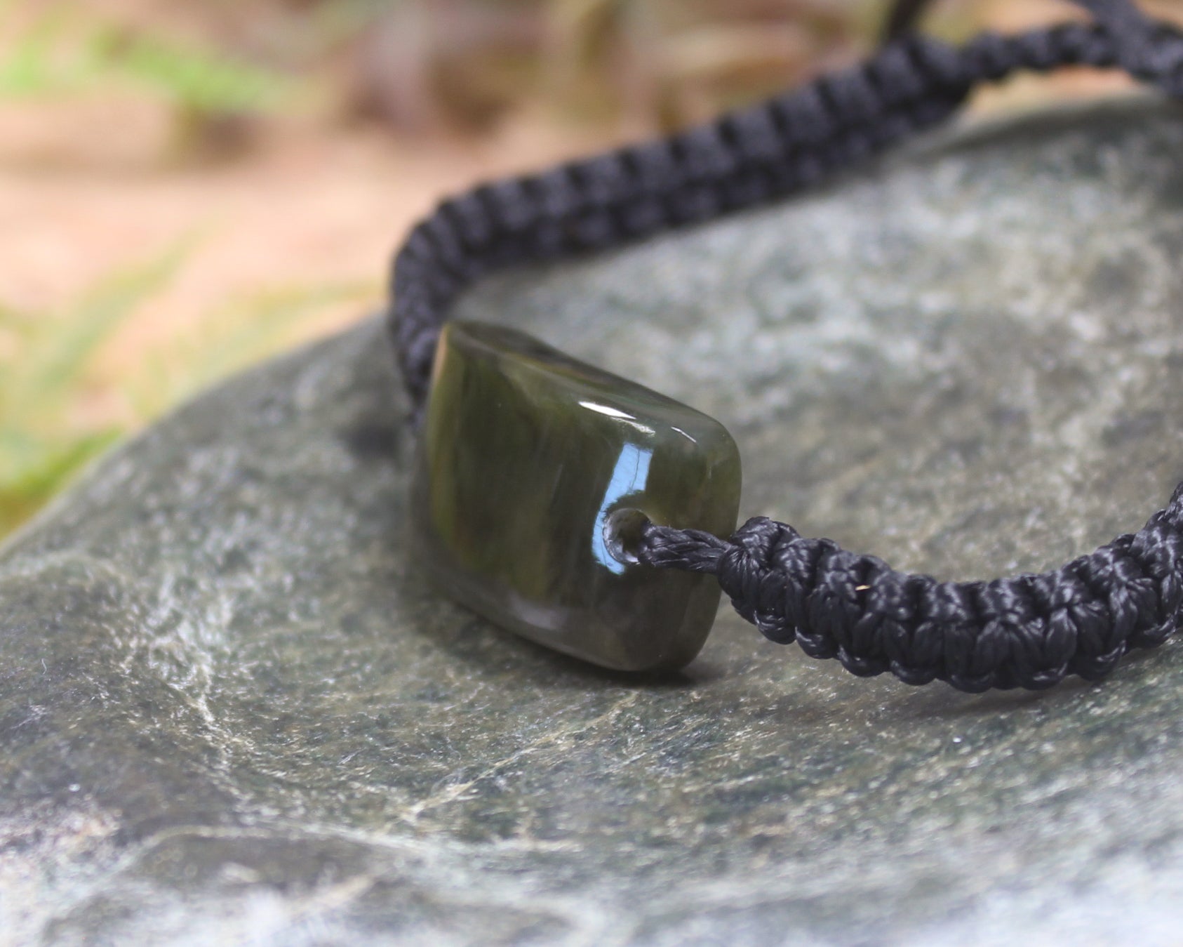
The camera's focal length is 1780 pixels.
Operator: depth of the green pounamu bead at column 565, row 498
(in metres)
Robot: 0.085 m.
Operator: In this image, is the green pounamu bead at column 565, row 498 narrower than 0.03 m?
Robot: Yep.
